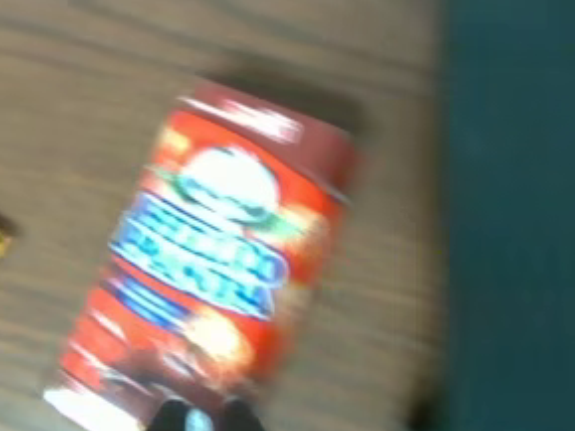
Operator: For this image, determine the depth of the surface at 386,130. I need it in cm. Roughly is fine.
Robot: 29 centimeters from the camera.
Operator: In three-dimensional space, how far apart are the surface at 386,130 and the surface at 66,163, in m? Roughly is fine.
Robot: Around 0.15 meters, point to point.
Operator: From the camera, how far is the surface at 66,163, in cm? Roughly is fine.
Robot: Close to 29 centimeters.
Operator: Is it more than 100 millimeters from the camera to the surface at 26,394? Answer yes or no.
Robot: yes
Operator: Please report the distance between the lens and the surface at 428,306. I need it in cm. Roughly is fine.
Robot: Roughly 28 centimeters from the viewpoint.
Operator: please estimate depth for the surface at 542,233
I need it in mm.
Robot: Looks like 242 millimeters.
